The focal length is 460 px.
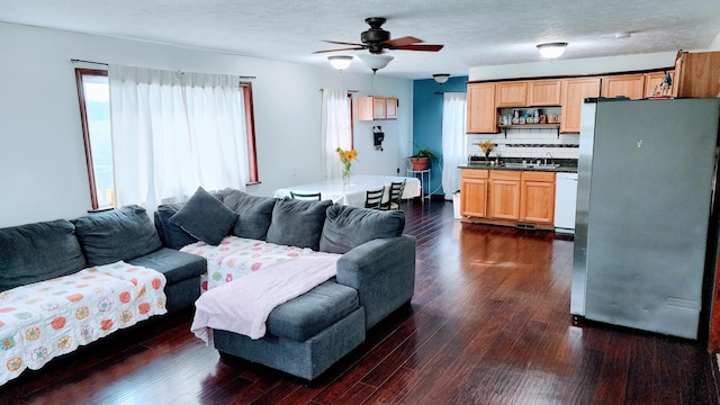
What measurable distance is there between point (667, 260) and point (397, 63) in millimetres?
4445

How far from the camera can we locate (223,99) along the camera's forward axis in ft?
17.8

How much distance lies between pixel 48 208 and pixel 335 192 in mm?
2921

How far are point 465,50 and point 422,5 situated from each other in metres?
2.37

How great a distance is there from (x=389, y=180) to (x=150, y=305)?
3909mm

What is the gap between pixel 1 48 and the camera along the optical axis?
365cm

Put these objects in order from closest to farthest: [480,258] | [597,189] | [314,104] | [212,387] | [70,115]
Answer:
[212,387], [597,189], [70,115], [480,258], [314,104]

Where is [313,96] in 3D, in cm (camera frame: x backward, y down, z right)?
(-686, -160, -70)

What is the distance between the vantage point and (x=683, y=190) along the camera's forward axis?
3182mm

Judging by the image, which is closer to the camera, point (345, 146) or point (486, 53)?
point (486, 53)

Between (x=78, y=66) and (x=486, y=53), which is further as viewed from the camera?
(x=486, y=53)

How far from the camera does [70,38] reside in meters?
4.08

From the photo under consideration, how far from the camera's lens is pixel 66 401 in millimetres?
2660

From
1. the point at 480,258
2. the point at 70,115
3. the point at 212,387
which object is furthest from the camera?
the point at 480,258

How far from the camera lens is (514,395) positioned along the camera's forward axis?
2635 millimetres

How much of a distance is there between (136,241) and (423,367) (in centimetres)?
276

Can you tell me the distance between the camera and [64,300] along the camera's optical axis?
3.04m

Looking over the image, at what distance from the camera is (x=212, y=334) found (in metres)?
3.14

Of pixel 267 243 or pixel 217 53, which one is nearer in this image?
pixel 267 243

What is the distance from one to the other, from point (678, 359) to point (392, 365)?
1.91m

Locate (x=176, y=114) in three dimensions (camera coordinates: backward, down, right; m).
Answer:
(-4.98, -0.97, -2.01)

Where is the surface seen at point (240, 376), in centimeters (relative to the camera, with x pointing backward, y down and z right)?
(-290, 111, -76)

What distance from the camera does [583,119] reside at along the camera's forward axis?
3480 mm
